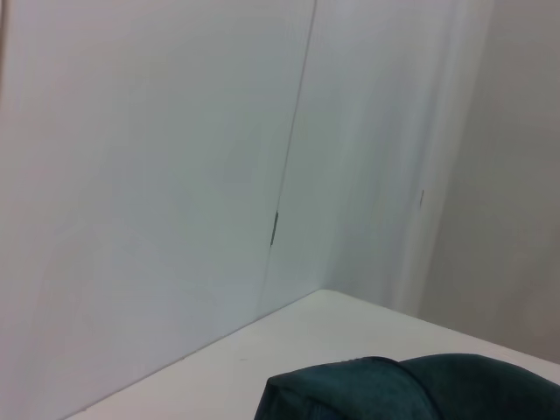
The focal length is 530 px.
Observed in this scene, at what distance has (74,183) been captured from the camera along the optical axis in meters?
0.376

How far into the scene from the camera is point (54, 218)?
0.369m

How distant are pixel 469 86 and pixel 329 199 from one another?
0.886 m

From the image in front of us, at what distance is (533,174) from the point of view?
1.526 m

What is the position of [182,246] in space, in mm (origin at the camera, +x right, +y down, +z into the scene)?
(-87, 32, 506)

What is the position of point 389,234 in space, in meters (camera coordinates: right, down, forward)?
(0.249, 0.046, 1.152)

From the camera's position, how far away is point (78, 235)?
392 millimetres

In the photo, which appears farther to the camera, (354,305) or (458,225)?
(458,225)

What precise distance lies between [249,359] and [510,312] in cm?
124.3

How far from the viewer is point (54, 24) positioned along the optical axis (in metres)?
0.330

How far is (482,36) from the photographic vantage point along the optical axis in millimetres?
1455

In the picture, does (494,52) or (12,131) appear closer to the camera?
(12,131)

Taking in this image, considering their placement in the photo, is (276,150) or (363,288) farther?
(363,288)

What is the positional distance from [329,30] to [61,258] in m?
0.430

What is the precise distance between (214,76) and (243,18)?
0.063m

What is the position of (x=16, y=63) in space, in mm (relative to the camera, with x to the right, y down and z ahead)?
(-151, -87, 315)

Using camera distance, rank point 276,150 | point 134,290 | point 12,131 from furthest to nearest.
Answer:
point 276,150 > point 134,290 > point 12,131

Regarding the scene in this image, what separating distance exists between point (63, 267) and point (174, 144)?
0.451ft

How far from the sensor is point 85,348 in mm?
431

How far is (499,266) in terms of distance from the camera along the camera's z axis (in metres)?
1.595

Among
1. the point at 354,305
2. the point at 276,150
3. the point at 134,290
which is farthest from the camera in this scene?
the point at 354,305

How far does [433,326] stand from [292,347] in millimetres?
269

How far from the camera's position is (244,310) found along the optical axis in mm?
655
